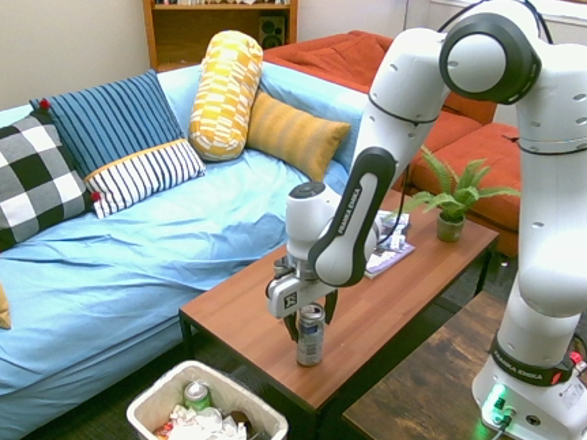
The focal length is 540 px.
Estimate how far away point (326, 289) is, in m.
1.106
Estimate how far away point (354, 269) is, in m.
0.883
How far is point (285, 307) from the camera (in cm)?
105.4
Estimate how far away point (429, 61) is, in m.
0.736
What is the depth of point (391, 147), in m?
0.802
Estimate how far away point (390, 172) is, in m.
0.803
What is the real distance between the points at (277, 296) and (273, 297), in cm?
1.2
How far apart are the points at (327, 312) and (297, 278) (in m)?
0.161
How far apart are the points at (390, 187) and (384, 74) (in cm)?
16.4
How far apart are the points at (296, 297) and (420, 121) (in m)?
0.429
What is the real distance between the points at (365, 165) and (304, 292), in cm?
34.6
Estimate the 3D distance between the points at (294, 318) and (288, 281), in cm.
10.0
